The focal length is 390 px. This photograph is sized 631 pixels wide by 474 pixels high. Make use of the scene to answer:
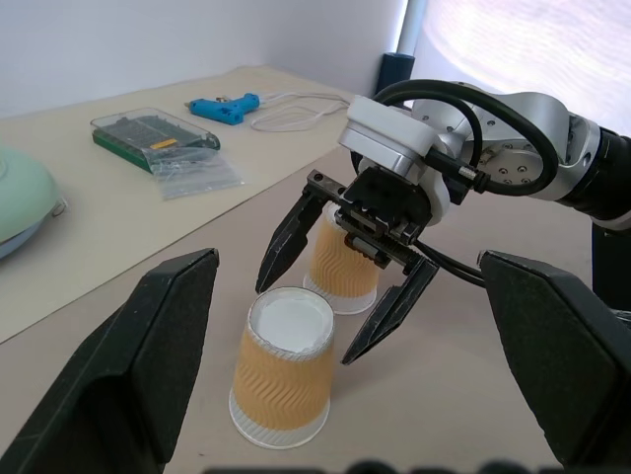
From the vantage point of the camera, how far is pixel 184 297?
0.078 m

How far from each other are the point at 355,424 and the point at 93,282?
0.809 feet

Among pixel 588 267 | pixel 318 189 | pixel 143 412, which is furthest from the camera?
pixel 588 267

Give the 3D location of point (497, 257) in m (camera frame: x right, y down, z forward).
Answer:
(0.045, 0.005, 0.096)

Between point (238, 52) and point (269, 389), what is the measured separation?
0.898 metres

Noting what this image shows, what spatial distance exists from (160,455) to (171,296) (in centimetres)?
2.8

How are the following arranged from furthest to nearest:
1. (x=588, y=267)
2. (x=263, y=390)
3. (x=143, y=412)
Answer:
(x=588, y=267)
(x=263, y=390)
(x=143, y=412)

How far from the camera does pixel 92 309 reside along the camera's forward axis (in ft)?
1.023

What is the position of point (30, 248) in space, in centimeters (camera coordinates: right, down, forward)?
(-26.6, 1.2, 35.8)

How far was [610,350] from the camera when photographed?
6.0cm

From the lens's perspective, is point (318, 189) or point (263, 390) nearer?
point (263, 390)

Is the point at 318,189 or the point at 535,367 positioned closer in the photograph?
the point at 535,367

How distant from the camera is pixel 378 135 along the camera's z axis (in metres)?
0.198

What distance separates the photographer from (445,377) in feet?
0.987

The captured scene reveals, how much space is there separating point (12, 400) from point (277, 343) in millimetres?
186

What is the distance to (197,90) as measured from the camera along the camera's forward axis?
0.795m

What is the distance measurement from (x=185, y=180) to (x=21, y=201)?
181mm

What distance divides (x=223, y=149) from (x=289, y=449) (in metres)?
0.455

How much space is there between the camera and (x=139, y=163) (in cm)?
49.9

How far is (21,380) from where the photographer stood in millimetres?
257

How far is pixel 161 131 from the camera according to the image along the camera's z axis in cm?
55.2

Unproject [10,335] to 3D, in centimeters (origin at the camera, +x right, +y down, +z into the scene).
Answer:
(-22.5, 7.4, 28.3)

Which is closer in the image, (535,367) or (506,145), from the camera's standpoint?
(535,367)
